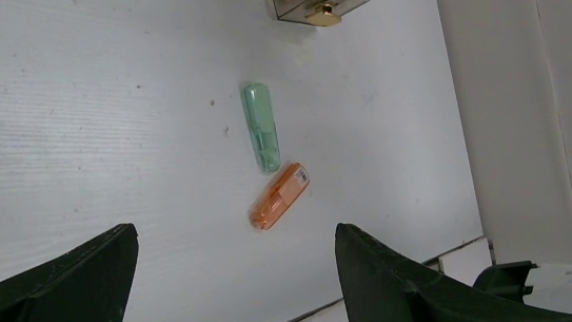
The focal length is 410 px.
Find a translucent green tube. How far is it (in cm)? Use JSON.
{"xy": [257, 102], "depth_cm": 38.9}
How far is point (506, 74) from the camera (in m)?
0.70
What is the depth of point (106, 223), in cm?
28.6
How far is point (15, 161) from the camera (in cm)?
25.3
